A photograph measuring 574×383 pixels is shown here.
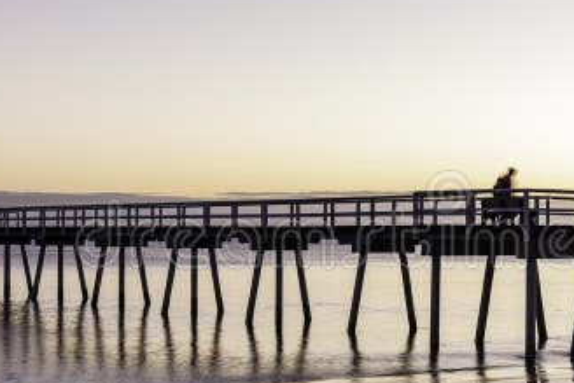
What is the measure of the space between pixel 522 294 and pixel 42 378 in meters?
35.4

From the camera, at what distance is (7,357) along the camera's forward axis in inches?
1126

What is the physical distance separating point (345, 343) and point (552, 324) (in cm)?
1125

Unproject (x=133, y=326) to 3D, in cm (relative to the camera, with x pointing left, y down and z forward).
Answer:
(528, 468, 3754)

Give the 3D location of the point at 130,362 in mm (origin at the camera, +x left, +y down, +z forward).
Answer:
(3943, 4343, 27358)

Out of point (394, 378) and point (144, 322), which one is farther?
point (144, 322)

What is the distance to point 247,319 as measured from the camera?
3582 cm

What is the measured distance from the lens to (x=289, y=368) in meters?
25.9

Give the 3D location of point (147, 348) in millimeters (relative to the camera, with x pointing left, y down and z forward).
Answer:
(3905, 4450, 30499)

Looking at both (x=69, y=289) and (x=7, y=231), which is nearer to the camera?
(x=7, y=231)

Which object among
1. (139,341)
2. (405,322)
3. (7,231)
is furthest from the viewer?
(7,231)

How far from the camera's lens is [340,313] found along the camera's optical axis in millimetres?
42431

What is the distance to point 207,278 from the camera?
68834 millimetres

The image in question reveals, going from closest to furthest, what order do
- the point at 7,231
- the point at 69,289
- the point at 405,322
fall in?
1. the point at 405,322
2. the point at 7,231
3. the point at 69,289

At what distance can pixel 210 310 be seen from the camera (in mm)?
44031

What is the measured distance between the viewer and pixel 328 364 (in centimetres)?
2660

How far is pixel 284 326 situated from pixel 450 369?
1264 cm

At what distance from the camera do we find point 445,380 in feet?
73.5

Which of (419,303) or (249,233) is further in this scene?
(419,303)

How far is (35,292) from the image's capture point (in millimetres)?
49515

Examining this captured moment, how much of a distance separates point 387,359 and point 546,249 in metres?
5.23

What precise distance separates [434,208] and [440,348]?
455 centimetres

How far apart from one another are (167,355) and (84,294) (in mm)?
17862
